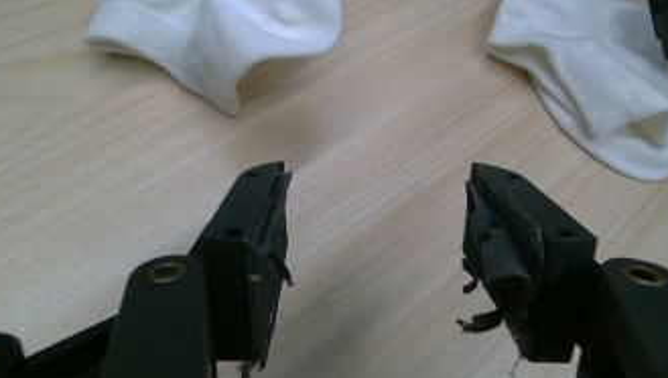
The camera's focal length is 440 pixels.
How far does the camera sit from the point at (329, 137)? approximately 16.0 cm
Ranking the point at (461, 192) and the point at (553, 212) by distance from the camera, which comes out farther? the point at (461, 192)
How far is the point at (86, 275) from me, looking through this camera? approximately 12.5 cm
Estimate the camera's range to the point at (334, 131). approximately 16.2 cm
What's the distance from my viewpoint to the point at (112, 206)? approximately 13.6 cm
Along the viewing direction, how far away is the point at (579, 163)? approximately 17.1 cm
